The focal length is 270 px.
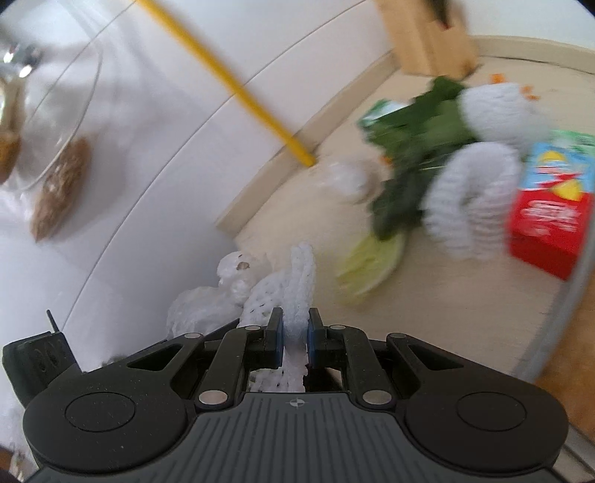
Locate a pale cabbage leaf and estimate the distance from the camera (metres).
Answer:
(372, 268), 0.250 metres

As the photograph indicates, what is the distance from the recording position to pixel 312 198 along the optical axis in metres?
0.399

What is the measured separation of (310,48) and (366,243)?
1.260 feet

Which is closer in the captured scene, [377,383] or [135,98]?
[377,383]

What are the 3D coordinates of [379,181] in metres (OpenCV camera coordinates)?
(0.104, -0.087, 0.331)

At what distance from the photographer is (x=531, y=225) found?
146mm

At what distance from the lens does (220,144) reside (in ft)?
1.373

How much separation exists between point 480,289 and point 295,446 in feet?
0.689

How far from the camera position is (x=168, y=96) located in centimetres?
34.5

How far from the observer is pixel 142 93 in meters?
0.323

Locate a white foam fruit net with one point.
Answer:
(297, 286)

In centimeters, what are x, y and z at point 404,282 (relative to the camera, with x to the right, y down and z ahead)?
(9.9, 2.9, 24.0)

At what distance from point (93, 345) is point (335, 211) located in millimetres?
545

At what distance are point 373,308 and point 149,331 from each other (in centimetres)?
46.2

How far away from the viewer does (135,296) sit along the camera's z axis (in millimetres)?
453

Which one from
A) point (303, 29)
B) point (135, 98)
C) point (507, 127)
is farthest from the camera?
point (303, 29)

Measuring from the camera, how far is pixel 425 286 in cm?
22.4

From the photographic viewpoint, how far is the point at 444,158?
0.680 feet

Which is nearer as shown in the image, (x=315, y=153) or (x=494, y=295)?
(x=494, y=295)
